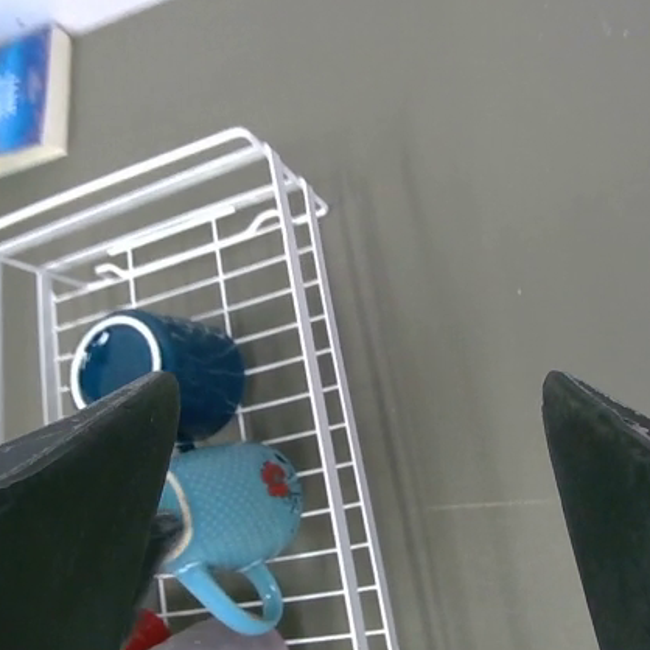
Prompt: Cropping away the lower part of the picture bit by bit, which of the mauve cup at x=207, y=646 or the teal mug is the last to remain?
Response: The teal mug.

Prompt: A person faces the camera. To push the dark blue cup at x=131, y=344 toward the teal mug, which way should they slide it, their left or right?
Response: Left.

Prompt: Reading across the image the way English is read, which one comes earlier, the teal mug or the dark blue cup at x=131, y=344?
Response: The dark blue cup.

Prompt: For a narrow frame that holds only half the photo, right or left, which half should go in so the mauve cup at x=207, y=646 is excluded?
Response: Right.

